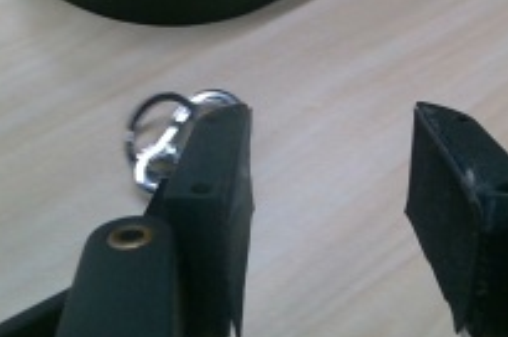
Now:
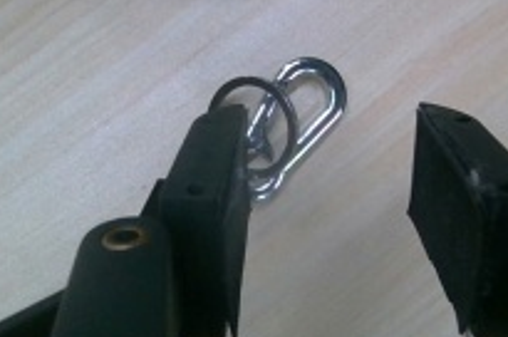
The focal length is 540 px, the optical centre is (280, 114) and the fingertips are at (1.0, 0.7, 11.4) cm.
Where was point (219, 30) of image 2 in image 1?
[145, 74]
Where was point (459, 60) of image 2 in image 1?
[345, 104]
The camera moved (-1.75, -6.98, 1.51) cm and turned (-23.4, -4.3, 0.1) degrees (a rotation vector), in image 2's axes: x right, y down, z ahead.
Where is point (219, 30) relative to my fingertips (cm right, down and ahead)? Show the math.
Match in image 1: (145, 74)
Lens distortion: small
Without the rotation = (145, 74) rotated by (23.4, 4.3, -0.1) degrees = (174, -166)
Disparity in y = -166 − 30 = -196 px
Pixels from centre = -166 − 114 = -280 px
Depth = (focal length × move down − pixels from centre × move ahead) / disparity = (540 × (-6.98) − (-280) × 1.51) / (-196) = (-3769.2 − (-422.8)) / (-196) = -3346.4 / (-196) = 17.1 cm
Right of the camera = (x − centre x) × depth / focal length = (219 − 280) × 17.1 / 540 = -1.9 cm
Down from the camera = (y − centre y) × depth / focal length = (30 − 114) × 17.1 / 540 = -2.7 cm
Offset = (right, down, depth) − fingertips = (-1.9, -2.7, 17.1) − (1.0, 0.7, 11.4) = (-2.9, -3.4, 5.7) cm
Between the fingers? no
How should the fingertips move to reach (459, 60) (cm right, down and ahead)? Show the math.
Match in image 1: (345, 104)
Lens distortion: small
Without the rotation = (345, 104) rotated by (23.4, 4.3, -0.1) degrees = (396, -134)
Disparity in y = -134 − 60 = -194 px
Pixels from centre = -134 − 114 = -248 px
Depth = (focal length × move down − pixels from centre × move ahead) / disparity = (540 × (-6.98) − (-248) × 1.51) / (-194) = (-3769.2 − (-374.48)) / (-194) = -3394.72 / (-194) = 17.5 cm
Right of the camera = (x − centre x) × depth / focal length = (459 − 280) × 17.5 / 540 = 5.8 cm
Down from the camera = (y − centre y) × depth / focal length = (60 − 114) × 17.5 / 540 = -1.8 cm
Offset = (right, down, depth) − fingertips = (5.8, -1.8, 17.5) − (1.0, 0.7, 11.4) = (4.8, -2.5, 6.1) cm
Between the fingers? no
